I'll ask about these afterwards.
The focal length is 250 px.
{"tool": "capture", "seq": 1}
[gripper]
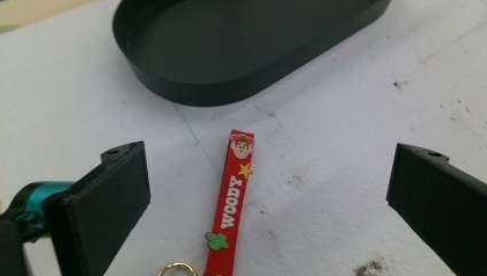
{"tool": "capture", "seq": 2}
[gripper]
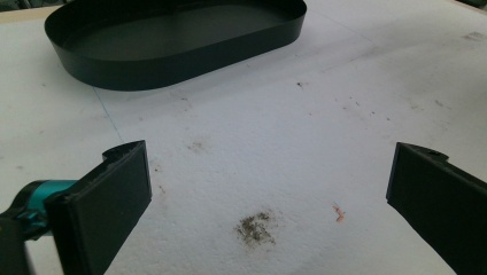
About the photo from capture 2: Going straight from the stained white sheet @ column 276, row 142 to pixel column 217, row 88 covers 0.080 m.
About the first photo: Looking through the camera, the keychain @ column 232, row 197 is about 0.164 m away.
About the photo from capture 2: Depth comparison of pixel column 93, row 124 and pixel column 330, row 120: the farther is pixel column 330, row 120.
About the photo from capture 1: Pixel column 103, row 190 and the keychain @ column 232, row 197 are 0.107 m apart.
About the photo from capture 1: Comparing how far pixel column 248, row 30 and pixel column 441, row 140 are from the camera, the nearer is pixel column 441, row 140.
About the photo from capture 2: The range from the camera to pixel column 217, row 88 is 0.234 m.
